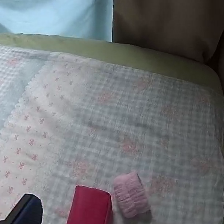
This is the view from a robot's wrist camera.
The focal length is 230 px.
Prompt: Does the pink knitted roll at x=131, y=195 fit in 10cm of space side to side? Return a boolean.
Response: true

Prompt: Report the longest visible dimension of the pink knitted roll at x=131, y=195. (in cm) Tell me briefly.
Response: around 8.2cm

